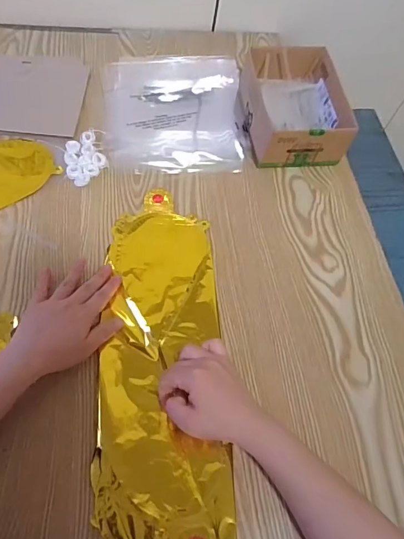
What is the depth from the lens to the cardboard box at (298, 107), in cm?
59.0
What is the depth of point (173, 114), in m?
0.622
